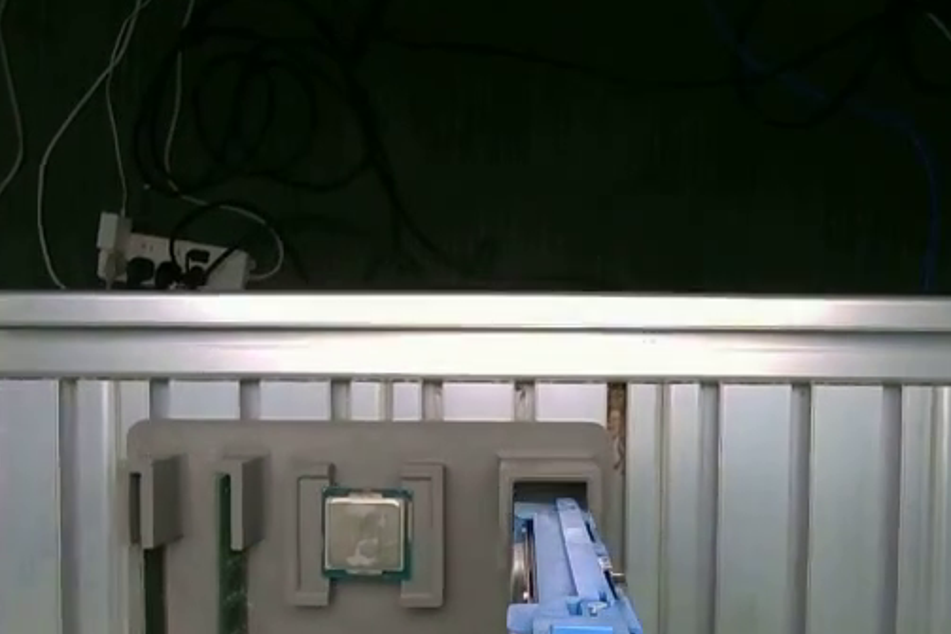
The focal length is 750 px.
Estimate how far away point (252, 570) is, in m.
0.317
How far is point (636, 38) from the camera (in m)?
1.141
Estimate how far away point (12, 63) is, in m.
1.163
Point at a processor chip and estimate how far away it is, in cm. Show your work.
Location: (363, 519)
Endpoints: (324, 532), (409, 532)
Apparent size = 409 - 324 = 85 px
Actual size ≈ 3.5 cm
Depth = focal length * actual size / apparent size = 750 * 3.5 / 85 = 30.9 cm
